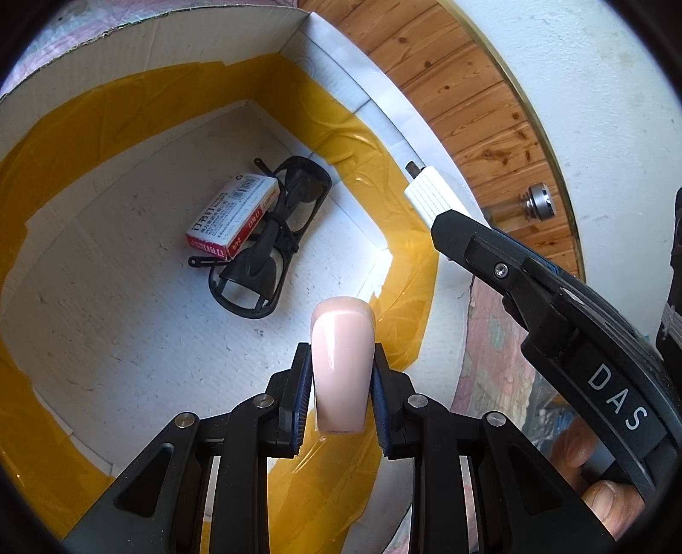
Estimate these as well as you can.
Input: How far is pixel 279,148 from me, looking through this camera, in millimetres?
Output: 219 mm
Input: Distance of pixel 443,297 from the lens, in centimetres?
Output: 16.6 cm
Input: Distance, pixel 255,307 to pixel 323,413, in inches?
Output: 3.5 in
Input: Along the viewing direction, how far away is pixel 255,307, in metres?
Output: 0.163 m
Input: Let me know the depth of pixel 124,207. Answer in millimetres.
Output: 132 mm
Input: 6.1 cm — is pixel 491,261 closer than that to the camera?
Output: No
